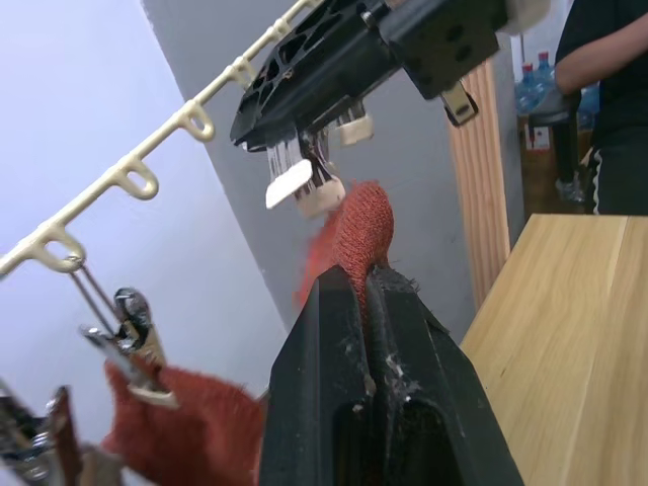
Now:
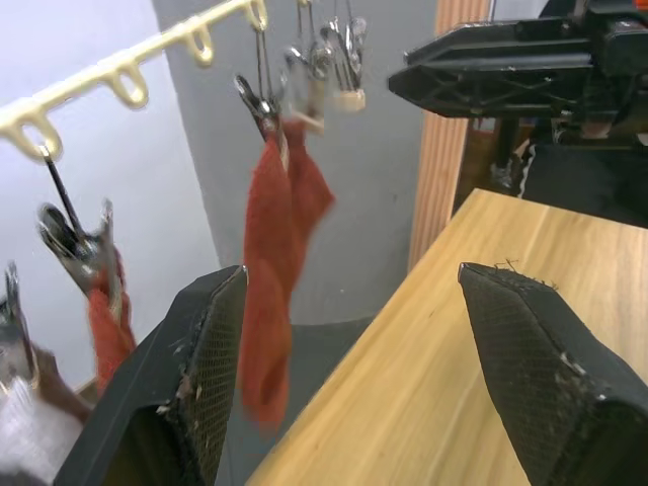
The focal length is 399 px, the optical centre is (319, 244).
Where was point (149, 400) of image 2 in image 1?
on the gripper
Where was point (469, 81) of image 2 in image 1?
moved
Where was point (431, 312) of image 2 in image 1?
[503, 368]
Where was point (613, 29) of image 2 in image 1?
moved
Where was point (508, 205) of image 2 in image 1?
[575, 224]
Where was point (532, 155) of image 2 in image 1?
[598, 162]
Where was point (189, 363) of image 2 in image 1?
on the gripper
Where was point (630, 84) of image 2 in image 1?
moved
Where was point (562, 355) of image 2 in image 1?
on the gripper
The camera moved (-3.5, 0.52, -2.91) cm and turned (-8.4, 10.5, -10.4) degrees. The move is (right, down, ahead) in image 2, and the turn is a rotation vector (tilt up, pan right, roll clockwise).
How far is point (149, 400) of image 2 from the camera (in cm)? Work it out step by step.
Same point in image 1: it moves with the camera, so can't triangulate
Depth ≈ 5.6 cm
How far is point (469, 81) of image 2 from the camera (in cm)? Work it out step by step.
Same point in image 1: it moved, so can't triangulate
Depth ≈ 13.5 cm
